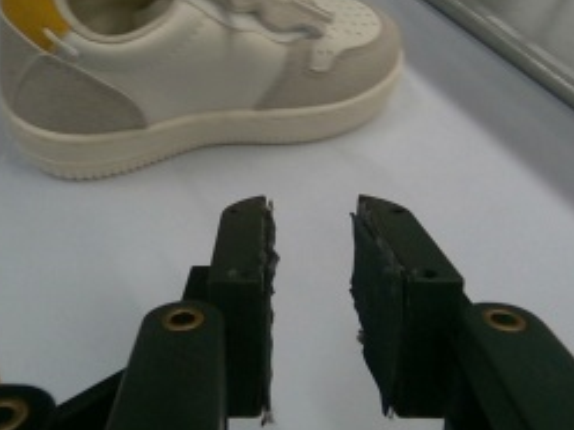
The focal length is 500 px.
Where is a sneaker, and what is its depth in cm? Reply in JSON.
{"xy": [174, 54], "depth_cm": 15.2}
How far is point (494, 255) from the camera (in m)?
0.186
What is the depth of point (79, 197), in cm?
18.1
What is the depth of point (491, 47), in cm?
27.4
